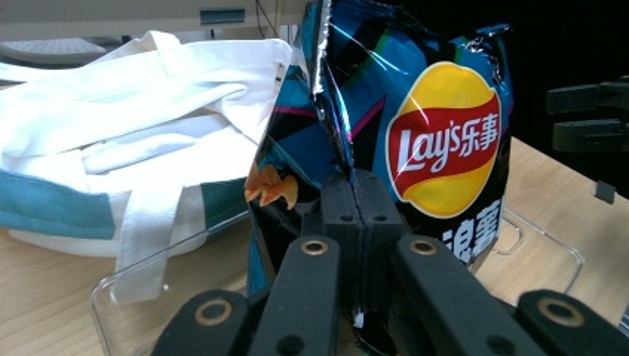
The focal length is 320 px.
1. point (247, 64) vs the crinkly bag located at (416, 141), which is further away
Farther: point (247, 64)
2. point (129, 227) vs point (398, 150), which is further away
Farther: point (129, 227)
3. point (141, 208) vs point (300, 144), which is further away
Farther: point (141, 208)
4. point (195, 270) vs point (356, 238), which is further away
Farther: point (195, 270)
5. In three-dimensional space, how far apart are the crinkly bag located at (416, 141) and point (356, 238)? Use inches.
roughly 2.9 inches
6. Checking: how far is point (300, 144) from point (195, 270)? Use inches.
Just about 6.7 inches.
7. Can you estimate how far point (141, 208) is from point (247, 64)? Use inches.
Somewhere around 9.8 inches.
